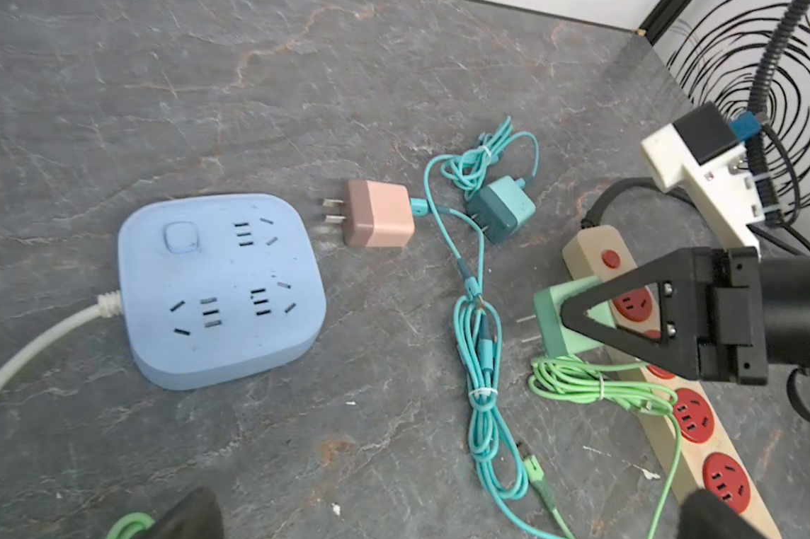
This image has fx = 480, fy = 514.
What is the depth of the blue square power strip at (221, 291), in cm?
26.1
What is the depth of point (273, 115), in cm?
37.2
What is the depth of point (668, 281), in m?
0.267
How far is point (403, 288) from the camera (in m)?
0.342
